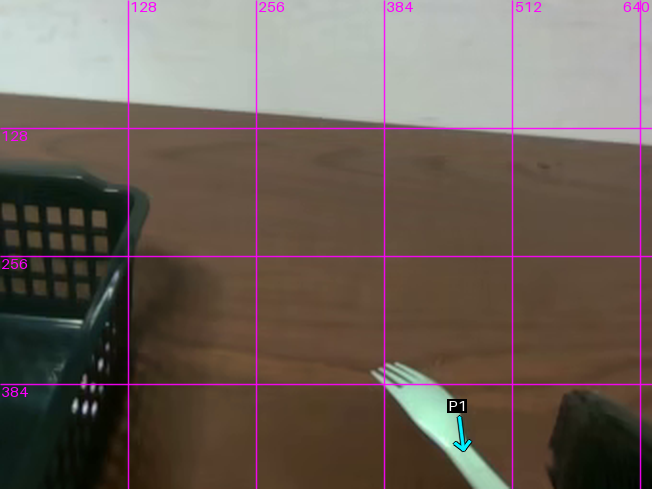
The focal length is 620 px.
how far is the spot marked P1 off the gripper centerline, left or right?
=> 9.6 centimeters right
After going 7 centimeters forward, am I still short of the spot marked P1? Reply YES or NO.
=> YES
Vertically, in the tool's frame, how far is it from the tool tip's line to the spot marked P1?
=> 15.3 centimeters down
